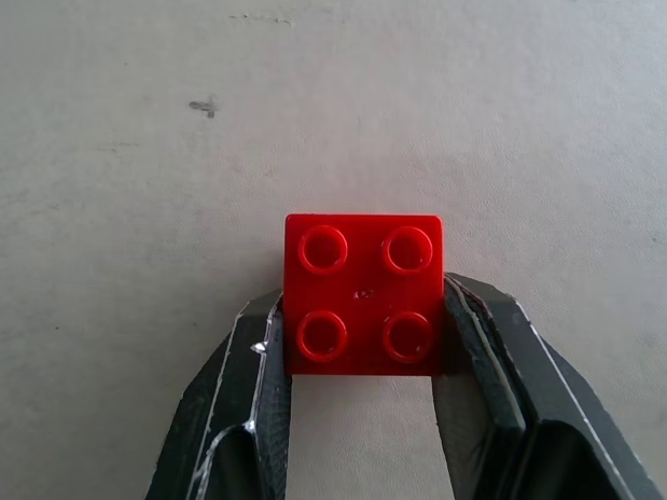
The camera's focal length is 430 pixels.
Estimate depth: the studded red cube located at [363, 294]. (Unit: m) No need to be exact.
0.08 m
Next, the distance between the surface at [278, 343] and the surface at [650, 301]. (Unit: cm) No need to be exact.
10 cm
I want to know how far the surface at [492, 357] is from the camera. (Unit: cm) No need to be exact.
7 cm
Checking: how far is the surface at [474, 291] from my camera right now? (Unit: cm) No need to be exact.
8 cm
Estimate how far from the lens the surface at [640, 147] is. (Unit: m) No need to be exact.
0.13 m
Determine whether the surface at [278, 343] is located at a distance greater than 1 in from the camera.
yes
